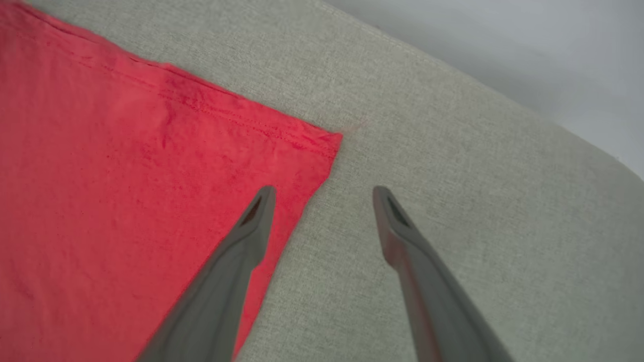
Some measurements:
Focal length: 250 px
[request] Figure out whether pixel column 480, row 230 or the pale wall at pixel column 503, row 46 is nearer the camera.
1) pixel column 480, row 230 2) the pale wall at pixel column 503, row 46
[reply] 1
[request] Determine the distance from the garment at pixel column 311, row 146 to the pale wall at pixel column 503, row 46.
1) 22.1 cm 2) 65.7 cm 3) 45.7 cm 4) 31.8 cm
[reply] 4
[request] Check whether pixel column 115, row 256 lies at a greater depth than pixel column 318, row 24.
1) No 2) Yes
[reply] 1
